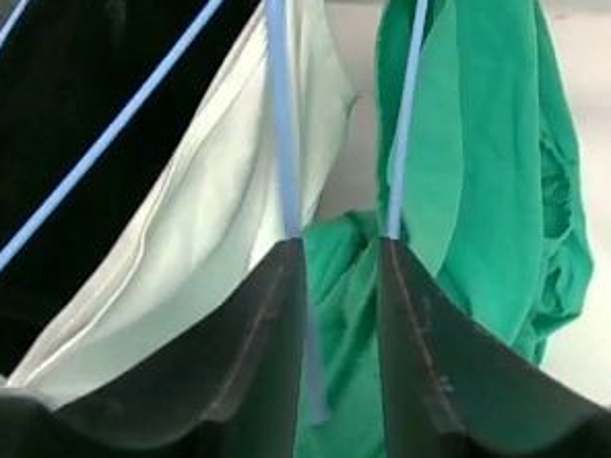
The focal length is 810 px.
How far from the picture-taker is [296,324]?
136mm

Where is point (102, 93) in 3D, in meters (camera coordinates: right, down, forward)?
(-0.086, -0.058, 0.342)

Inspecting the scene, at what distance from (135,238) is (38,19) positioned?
0.090m

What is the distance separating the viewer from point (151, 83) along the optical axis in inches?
14.20

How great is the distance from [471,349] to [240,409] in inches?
1.17

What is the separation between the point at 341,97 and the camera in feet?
1.142

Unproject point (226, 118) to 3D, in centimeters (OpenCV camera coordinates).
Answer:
(-3.2, -4.5, 32.6)

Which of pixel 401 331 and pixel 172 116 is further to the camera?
pixel 172 116

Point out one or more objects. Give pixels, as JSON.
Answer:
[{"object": "thin light-blue wire hanger", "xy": [279, 34]}]

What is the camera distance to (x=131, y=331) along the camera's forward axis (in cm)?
35.1

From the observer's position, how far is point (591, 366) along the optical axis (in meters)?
0.494

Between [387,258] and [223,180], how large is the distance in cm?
21.1

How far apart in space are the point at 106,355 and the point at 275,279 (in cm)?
24.2

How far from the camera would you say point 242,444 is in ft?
0.256

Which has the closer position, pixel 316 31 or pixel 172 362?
pixel 172 362

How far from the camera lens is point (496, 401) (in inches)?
3.06

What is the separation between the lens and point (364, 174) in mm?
559
